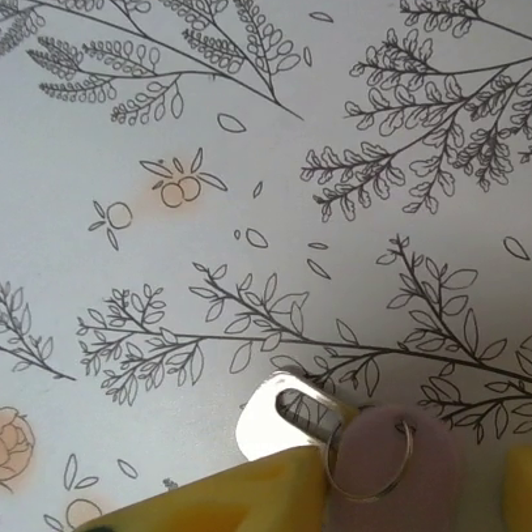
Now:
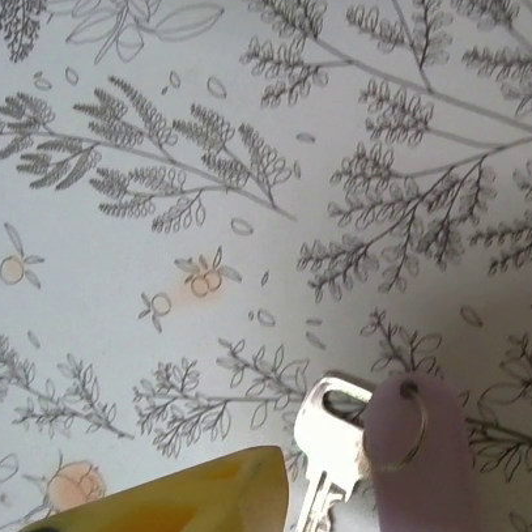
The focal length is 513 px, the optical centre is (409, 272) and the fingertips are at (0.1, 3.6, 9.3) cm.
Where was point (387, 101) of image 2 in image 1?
out of view
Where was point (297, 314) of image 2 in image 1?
[297, 235]
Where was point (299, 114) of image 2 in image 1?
out of view
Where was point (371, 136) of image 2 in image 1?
[406, 21]
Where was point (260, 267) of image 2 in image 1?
[253, 175]
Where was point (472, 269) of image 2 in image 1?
[521, 192]
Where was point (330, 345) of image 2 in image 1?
[337, 275]
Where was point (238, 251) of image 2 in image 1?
[225, 154]
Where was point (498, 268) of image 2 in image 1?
out of view
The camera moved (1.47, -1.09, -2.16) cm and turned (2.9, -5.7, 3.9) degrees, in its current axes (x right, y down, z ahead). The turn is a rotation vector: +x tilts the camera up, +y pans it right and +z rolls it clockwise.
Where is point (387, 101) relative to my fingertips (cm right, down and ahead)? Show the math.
Same point in image 1: out of view, so can't triangulate
Depth ≈ 11.9 cm
Right of the camera = (x - centre x) · depth / focal length = (387 - 409) · 11.9 / 513 = -0.5 cm
Down from the camera = (y - centre y) · depth / focal length = (101 - 272) · 11.9 / 513 = -4.0 cm
From the fingertips = (right, down, depth) - fingertips = (-0.5, -4.0, 11.9) - (0.1, 3.6, 9.3) = (-0.6, -7.6, 2.6) cm
Is that point where the fingertips would close? no
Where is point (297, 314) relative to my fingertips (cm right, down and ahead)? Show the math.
Same point in image 1: (297, 235)
Lens distortion: small
Corrected for the turn = (297, 235) rotated by (-2.9, 5.7, -3.9) degrees = (348, 267)
Shift in x = 348 - 297 = 51 px
Pixels from centre = 348 - 409 = -61 px
Depth = (focal length · move right - pixels from centre · move ahead) / shift = (513 · 1.47 - (-61) · (-2.16)) / 51 = (754.11 - 131.76) / 51 = 622.35 / 51 = 12.2 cm
Right of the camera = (x - centre x) · depth / focal length = (297 - 409) · 12.2 / 513 = -2.7 cm
Down from the camera = (y - centre y) · depth / focal length = (314 - 272) · 12.2 / 513 = 1.0 cm
From the fingertips = (right, down, depth) - fingertips = (-2.7, 1.0, 12.2) - (0.1, 3.6, 9.3) = (-2.8, -2.6, 2.9) cm
Is that point where the fingertips would close? no
